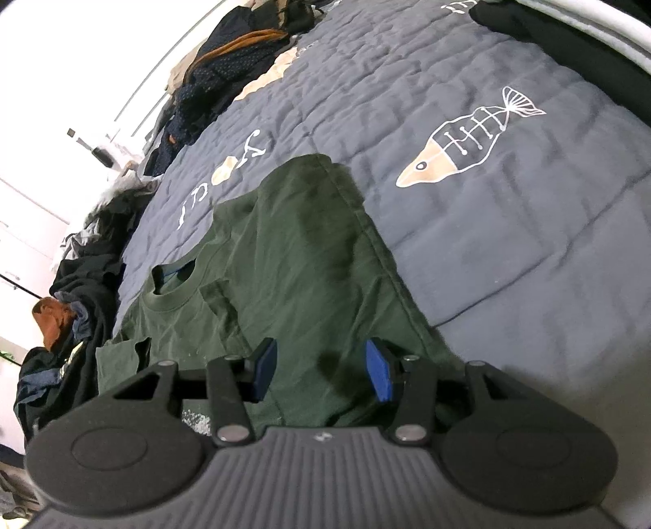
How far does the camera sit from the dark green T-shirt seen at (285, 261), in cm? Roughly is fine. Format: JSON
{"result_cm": 21}

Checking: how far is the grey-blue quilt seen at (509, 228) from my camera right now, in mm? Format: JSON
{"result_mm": 149}

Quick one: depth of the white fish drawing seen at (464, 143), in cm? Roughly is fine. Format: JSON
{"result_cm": 19}

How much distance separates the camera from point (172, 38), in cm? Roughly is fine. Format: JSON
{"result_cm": 107}

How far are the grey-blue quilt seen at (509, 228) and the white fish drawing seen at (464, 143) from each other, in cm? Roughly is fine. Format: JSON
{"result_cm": 8}

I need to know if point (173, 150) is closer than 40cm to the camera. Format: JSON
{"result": false}

